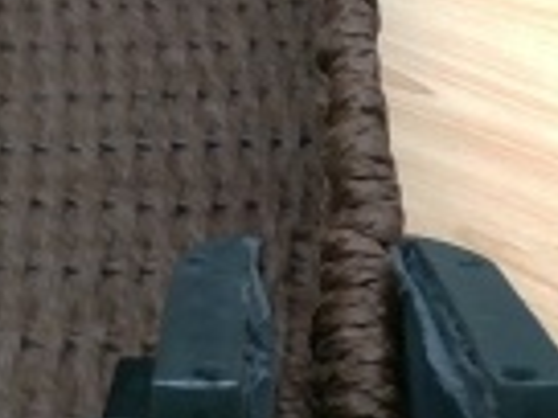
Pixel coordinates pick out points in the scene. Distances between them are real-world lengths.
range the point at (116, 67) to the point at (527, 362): 245 mm
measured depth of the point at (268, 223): 252 mm
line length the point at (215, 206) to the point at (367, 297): 147 mm
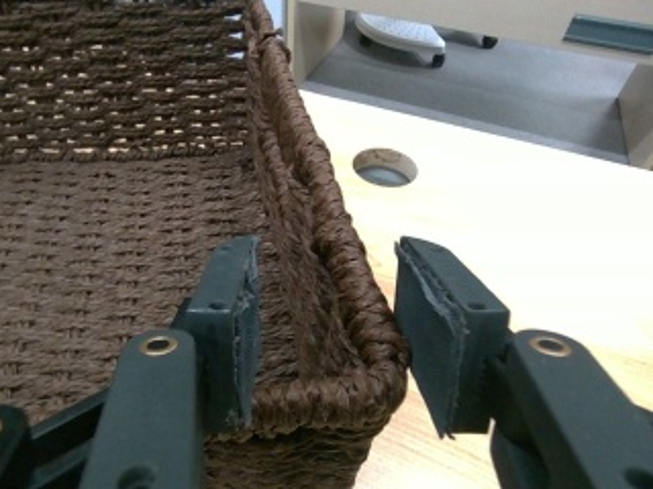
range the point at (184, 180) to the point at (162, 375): 252 mm
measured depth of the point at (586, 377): 64 mm
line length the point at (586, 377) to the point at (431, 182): 283 mm
